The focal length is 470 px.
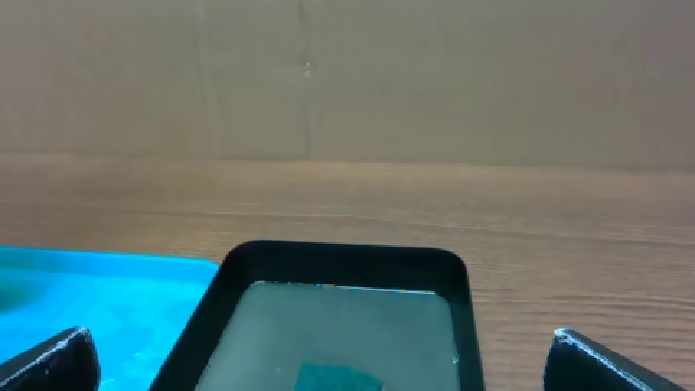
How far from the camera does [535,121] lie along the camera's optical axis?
586mm

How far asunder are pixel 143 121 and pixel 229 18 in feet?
0.679

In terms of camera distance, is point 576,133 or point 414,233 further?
point 576,133

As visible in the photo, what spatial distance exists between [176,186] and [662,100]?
0.591 meters

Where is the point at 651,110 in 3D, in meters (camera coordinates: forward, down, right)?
(0.562, -0.100, 0.354)

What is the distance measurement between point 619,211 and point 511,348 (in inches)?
9.81

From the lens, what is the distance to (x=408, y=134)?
61.6cm

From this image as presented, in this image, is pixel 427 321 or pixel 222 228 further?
pixel 222 228

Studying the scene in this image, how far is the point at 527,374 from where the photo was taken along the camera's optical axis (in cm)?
31.8

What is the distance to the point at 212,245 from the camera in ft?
1.522

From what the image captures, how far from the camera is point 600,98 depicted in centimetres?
56.4

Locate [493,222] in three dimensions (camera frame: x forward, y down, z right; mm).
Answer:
(490, 28, 149)

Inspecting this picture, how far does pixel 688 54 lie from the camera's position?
1.743 feet

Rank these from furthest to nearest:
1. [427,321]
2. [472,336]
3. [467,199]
[467,199]
[427,321]
[472,336]

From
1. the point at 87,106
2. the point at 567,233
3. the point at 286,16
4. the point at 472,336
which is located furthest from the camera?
the point at 87,106

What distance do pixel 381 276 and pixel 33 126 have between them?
24.63 inches

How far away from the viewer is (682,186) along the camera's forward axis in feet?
1.786

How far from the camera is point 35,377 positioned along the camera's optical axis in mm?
73

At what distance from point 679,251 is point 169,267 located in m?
0.459

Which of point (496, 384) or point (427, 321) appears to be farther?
point (427, 321)

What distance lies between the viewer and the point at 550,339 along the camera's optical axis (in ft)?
1.130

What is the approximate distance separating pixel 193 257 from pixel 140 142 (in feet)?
1.036

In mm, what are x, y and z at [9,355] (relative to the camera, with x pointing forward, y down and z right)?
(333, 119, -251)
